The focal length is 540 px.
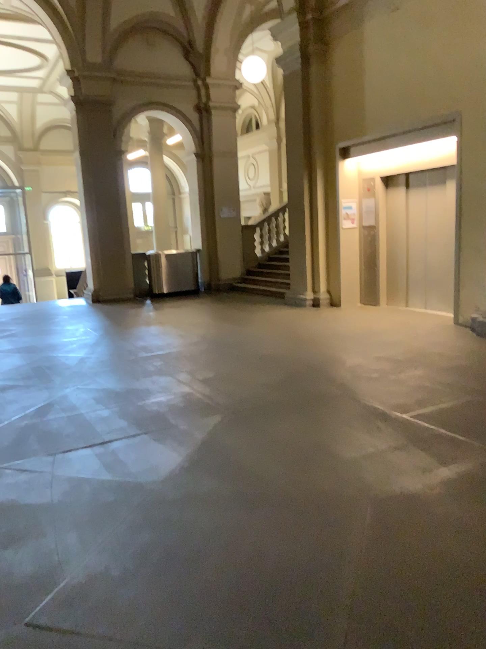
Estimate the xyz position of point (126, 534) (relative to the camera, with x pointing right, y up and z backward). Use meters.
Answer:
(-0.55, -0.99, -2.51)

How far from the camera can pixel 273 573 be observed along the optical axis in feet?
7.16

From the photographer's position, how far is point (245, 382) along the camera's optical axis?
4.91 meters

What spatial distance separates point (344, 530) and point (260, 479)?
664mm

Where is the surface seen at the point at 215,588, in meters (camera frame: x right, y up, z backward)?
(-0.11, -1.03, -2.10)

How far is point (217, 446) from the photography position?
11.5ft

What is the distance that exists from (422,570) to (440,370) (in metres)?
3.06

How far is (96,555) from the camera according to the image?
7.76 feet

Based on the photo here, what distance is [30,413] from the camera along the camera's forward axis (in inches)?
170

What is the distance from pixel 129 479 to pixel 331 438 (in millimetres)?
1322

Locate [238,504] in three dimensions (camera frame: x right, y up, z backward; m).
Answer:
(-0.03, -0.93, -2.75)

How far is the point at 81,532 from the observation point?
256cm

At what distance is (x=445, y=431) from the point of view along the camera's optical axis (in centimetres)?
357

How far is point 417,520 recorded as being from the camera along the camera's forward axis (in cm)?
252

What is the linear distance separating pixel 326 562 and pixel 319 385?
2.55 m

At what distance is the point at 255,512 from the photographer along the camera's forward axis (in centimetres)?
267

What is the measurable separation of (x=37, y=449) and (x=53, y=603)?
5.52 ft
